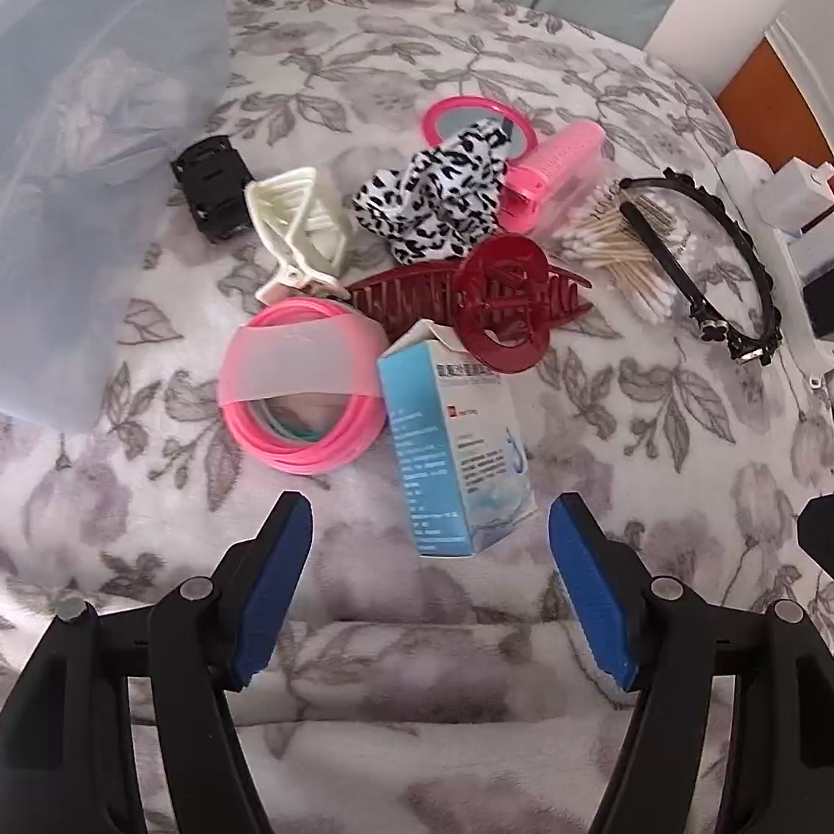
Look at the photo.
The z-distance from the camera to the leopard-print scrunchie is 7.0 inches.
Seen from the camera, the light-blue carton lies at a depth of 5.4 inches.
The actual length of the light-blue carton is close to 2.8 inches.
The range from the camera to the pink roller is 8.4 inches.
